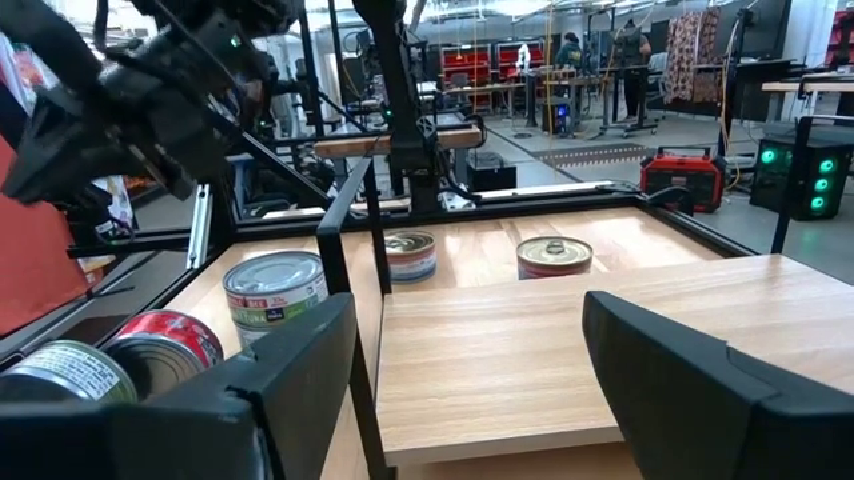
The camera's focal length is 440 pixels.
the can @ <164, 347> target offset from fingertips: 0.21 metres left, 0.13 metres down, 0.18 metres forward
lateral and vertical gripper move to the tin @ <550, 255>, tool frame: 0.13 metres right, 0.13 metres down
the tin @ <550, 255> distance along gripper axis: 0.36 metres
